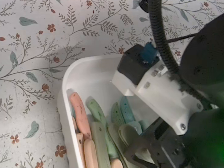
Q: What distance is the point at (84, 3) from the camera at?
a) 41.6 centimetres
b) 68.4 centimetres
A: a)
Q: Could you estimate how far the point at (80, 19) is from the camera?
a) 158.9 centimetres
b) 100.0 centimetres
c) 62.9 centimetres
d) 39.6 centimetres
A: d)
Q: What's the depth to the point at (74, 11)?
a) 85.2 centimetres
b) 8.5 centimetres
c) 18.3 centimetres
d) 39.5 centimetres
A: d)
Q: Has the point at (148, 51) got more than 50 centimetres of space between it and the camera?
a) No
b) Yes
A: a)
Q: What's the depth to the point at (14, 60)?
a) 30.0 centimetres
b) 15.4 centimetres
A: a)
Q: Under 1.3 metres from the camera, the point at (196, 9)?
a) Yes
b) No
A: a)
